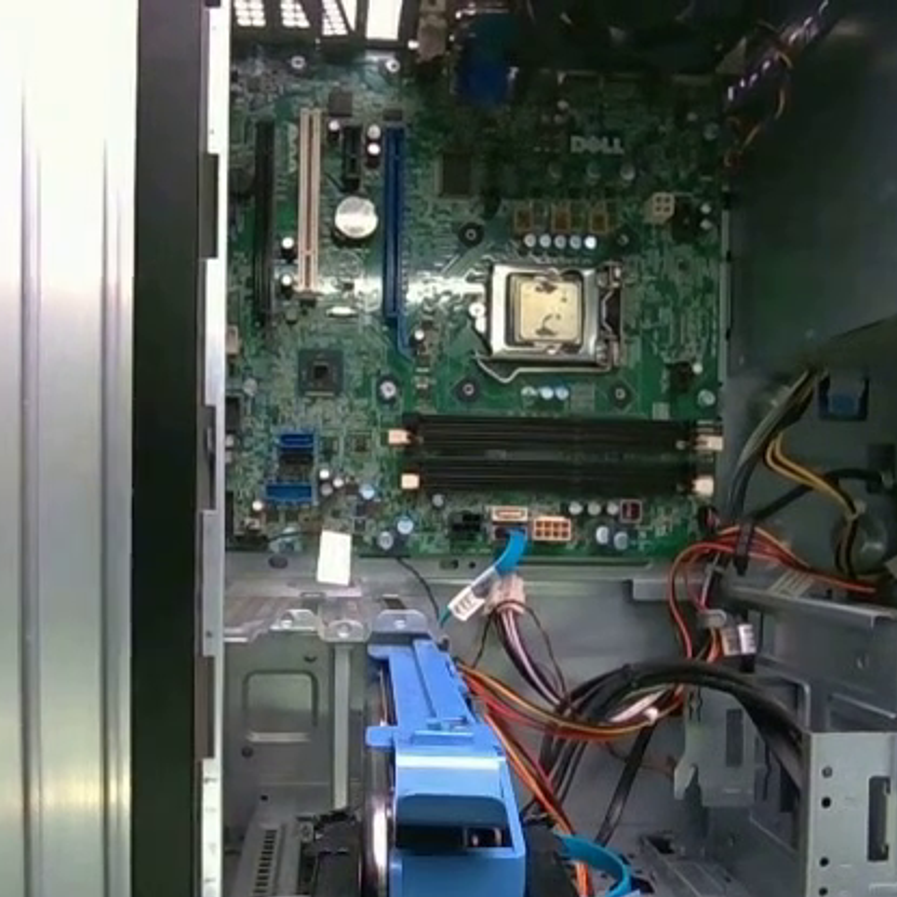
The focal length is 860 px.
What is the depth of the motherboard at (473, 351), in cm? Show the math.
Actual size ≈ 21.9 cm
Endpoints: (469, 553), (479, 103)
Apparent size = √((479 − 469)² + (553 − 103)²) = 450 px
Distance from the camera = focal length × actual size ÷ apparent size = 860 × 21.9 ÷ 450 = 41.9 cm
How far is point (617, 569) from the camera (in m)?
0.43
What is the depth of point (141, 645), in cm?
25.5
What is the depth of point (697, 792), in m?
0.40
